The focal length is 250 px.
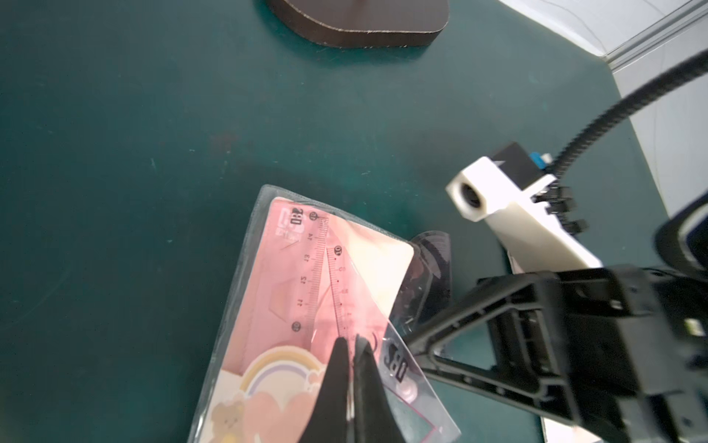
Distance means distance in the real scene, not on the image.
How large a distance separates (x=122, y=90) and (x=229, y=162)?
7.0 centimetres

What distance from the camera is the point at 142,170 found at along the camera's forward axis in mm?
143

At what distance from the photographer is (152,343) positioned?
0.126m

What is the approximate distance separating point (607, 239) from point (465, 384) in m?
0.341

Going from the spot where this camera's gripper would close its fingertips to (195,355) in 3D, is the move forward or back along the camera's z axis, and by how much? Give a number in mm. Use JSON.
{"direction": "forward", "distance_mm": 37}

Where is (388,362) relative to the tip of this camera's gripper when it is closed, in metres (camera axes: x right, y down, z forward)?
(0.023, 0.034, 0.058)

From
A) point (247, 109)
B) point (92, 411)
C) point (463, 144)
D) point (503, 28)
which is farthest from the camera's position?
point (503, 28)

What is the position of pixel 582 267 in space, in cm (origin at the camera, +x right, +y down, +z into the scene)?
(12.7, 2.7, 13.5)

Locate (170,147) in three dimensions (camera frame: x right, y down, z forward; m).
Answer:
(-0.110, -0.039, 0.151)

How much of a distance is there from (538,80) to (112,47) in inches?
19.08

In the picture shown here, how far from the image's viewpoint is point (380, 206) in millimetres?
201

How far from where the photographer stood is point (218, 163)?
160 mm

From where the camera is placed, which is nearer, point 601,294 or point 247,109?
point 601,294

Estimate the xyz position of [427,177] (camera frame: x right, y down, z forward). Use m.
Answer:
(0.071, -0.033, 0.229)

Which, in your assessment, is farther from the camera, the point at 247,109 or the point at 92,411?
the point at 247,109

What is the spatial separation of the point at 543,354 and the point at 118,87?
27.6cm

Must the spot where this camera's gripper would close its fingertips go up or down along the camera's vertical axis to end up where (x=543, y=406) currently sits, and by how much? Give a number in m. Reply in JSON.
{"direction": "down", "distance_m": 0.038}

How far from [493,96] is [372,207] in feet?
0.769

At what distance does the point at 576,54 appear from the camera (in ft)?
1.481

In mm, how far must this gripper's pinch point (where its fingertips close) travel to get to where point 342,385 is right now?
25

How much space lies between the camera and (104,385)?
11.6cm

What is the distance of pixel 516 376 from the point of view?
13.3cm

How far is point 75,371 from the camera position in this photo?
0.113 meters

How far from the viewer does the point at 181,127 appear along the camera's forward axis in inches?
6.18

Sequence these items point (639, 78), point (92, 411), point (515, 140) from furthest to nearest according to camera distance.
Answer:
point (639, 78), point (515, 140), point (92, 411)

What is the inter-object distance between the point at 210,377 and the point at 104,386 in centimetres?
4.4

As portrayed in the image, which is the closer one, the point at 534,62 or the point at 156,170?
the point at 156,170
